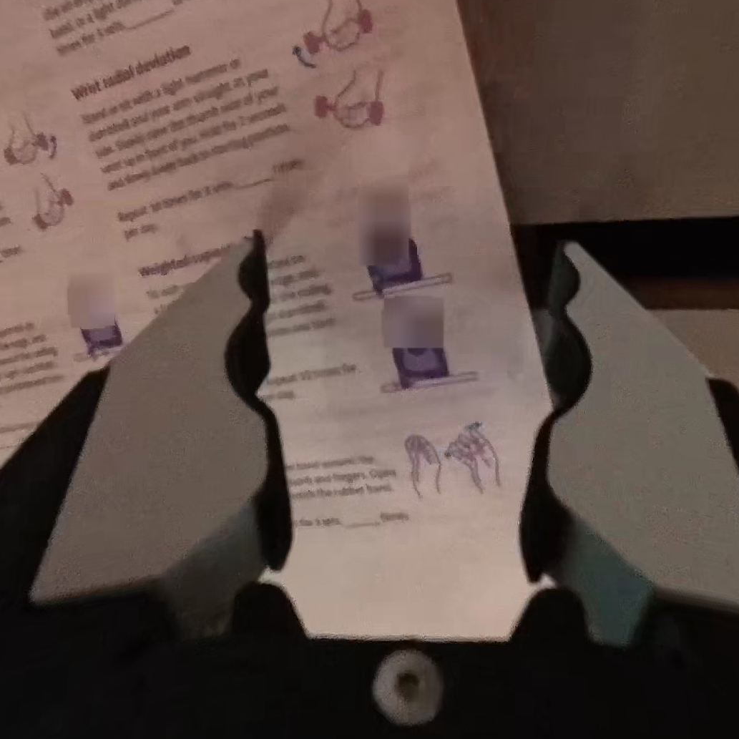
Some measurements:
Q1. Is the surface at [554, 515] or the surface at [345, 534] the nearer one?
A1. The closer one is the surface at [554, 515].

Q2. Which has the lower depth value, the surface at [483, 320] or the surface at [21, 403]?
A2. The surface at [483, 320] is in front.

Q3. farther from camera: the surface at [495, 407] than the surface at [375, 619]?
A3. Nope

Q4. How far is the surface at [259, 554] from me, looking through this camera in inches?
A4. About 3.0 in.

